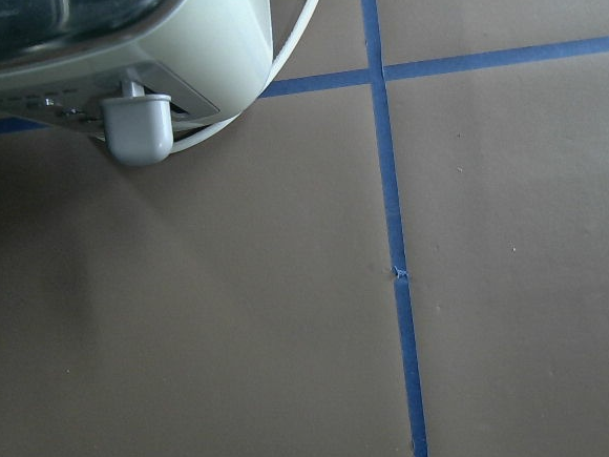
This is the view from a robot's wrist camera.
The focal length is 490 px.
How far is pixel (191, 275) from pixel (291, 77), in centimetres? 15.0 cm
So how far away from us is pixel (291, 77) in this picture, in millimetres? 326 mm
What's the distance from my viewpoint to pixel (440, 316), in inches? 12.9 in
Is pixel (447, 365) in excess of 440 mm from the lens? No
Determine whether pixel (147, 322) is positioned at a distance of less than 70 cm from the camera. Yes
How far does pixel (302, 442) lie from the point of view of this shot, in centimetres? 33.7 cm
